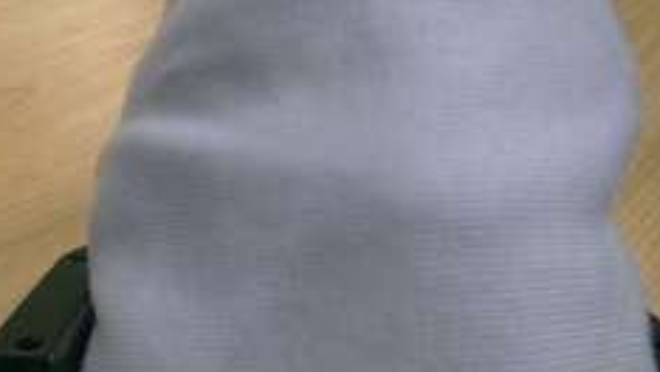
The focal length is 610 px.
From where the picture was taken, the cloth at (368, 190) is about 55mm away.
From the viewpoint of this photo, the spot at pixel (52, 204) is 213mm away.
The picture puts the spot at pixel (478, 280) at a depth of 54mm.
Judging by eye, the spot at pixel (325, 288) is 56mm from the camera.
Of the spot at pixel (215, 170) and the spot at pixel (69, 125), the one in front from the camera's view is the spot at pixel (215, 170).
